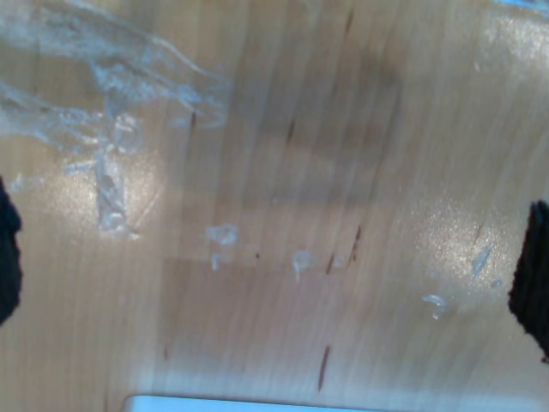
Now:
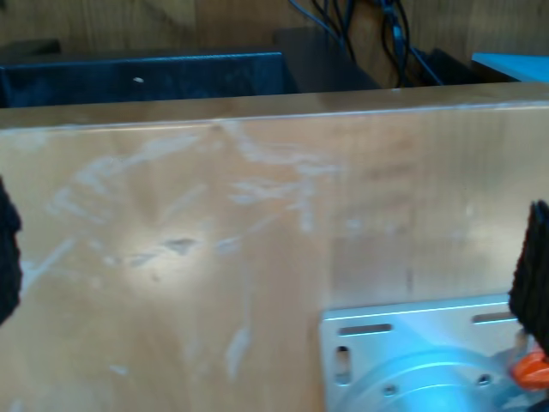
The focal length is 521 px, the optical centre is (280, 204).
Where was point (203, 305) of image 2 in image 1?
out of view
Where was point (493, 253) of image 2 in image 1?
[501, 348]
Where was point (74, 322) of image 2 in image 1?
out of view
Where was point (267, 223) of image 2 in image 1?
[15, 195]
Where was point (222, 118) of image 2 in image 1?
out of view
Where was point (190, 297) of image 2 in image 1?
out of view
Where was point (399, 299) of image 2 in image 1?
[296, 398]
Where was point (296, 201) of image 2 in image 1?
[91, 156]
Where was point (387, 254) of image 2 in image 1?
[287, 312]
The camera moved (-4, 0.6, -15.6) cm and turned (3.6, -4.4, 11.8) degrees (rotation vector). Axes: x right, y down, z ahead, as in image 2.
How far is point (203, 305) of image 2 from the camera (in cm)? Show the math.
Match in image 1: out of view, so can't triangulate
Estimated depth ≈ 29.2 cm
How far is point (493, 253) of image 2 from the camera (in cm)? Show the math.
Match in image 1: (501, 348)
Lens distortion: small
Without the rotation = (501, 348) rotated by (-3.6, 4.4, -11.8) degrees = (584, 334)
Parallax in x = 584 − 493 = 91 px
Pixels from centre = 584 − 280 = 304 px
Depth = (focal length × move right − pixels from centre × move ahead) ÷ parallax = (521 × (-4) − 304 × (-15.6)) ÷ 91 = (-2084 − (-4742.4)) ÷ 91 = 2658.4 ÷ 91 = 29.2 cm
